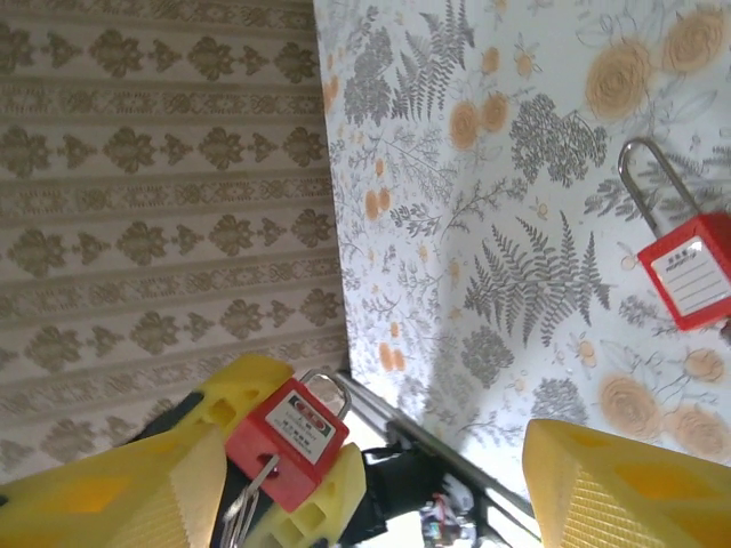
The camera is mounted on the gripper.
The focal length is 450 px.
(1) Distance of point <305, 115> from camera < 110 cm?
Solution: Yes.
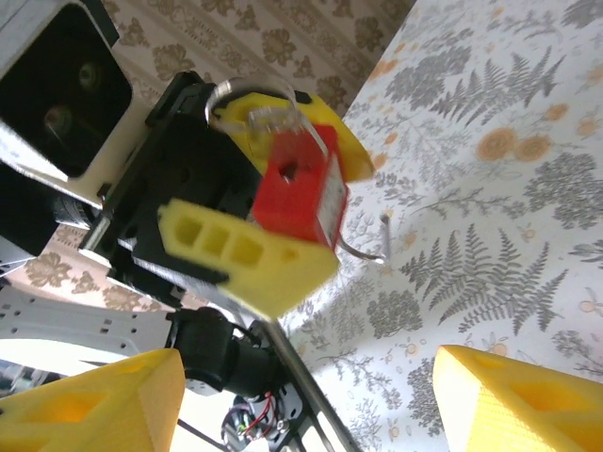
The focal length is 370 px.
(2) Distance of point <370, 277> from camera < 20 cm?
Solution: No.
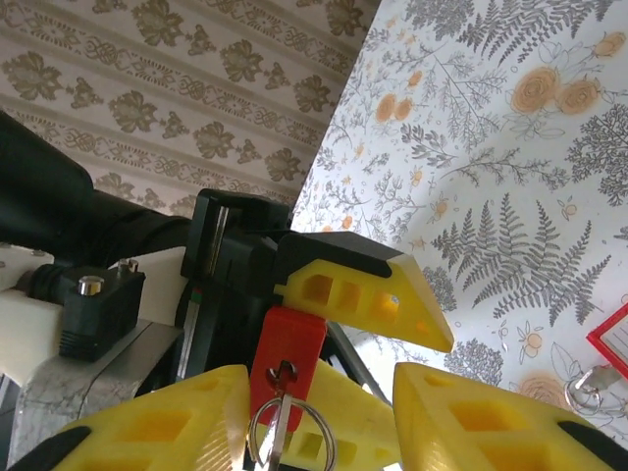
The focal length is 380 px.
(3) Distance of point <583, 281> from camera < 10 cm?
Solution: No.
